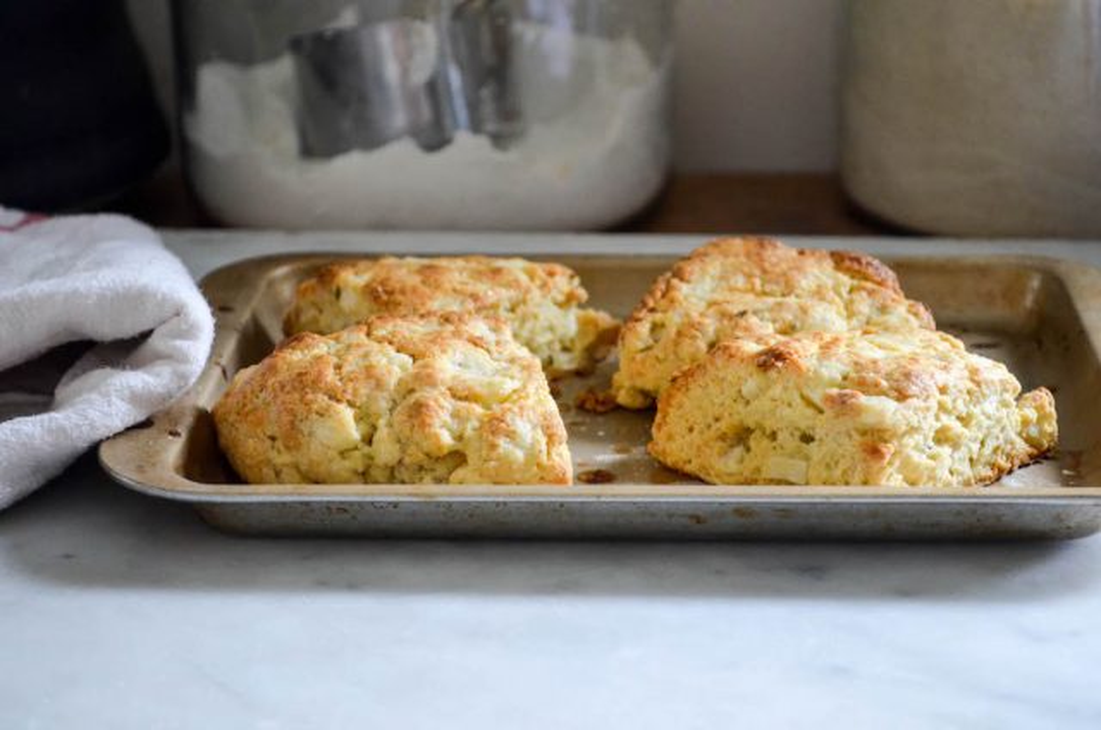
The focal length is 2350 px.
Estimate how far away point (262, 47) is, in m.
0.79
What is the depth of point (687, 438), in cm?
66.8
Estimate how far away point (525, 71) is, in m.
0.79
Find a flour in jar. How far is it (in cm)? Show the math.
Pixel: (460, 178)
Edge pixels: (191, 167), (666, 133)
Span in the image = √((666 − 191)² + (167 − 133)²) = 476 px
Real span ≈ 16.5 cm
Depth = focal length × real span / span in the image = 2350 × 16.5 / 476 = 81.5 cm
